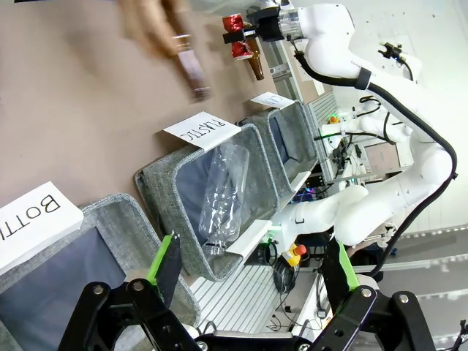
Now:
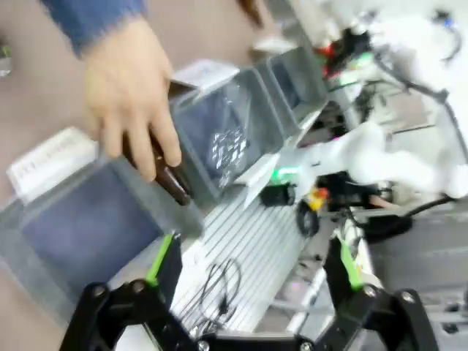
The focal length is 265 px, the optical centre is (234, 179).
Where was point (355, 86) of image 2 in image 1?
[335, 138]
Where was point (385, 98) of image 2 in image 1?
[360, 149]
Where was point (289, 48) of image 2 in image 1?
[285, 103]
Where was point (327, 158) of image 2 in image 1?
[311, 216]
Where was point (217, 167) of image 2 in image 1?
[209, 232]
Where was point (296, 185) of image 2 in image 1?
[277, 242]
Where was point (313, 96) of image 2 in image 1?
[302, 153]
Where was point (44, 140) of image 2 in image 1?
[19, 192]
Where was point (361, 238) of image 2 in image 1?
hidden
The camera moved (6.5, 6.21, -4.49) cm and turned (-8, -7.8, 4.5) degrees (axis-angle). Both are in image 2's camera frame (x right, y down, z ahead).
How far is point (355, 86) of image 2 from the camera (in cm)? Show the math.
In image 1: (335, 138)
Lens distortion: too large to triangulate
Estimated depth ≈ 174.3 cm
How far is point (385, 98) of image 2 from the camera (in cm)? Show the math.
In image 1: (360, 149)
Lens distortion: too large to triangulate
Estimated depth ≈ 235.9 cm
